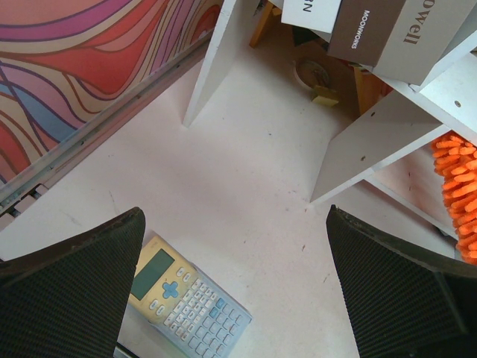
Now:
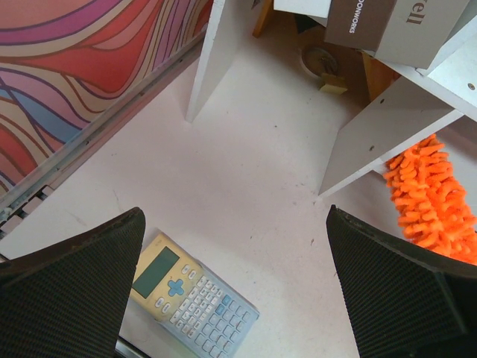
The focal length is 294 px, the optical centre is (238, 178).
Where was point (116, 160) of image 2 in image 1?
[113, 161]
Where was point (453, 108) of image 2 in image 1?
[441, 123]
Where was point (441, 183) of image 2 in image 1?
moved
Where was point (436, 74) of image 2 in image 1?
[427, 90]
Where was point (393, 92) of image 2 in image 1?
[384, 106]
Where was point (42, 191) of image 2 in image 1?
[35, 189]
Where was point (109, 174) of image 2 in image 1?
[105, 175]
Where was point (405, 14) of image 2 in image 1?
[402, 34]
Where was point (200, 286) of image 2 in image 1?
[195, 288]
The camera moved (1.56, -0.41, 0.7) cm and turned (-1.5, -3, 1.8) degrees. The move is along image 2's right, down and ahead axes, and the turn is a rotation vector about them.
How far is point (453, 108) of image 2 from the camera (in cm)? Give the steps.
Same point in image 1: (441, 123)
Lens distortion: small
Without the rotation = (441, 123) rotated by (1.5, 3, -1.8) degrees = (464, 106)
Shift in x = 464 - 453 = 11 px
Pixels from centre = 464 - 238 = 226 px
Depth = (focal length × move right - pixels from centre × move ahead) / shift = (294 × 1.56 - 226 × 0.7) / 11 = (458.64 - 158.2) / 11 = 300.44 / 11 = 27.3 cm
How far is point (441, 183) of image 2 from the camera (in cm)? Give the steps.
Same point in image 1: it moved, so can't triangulate
Estimated depth ≈ 33.5 cm
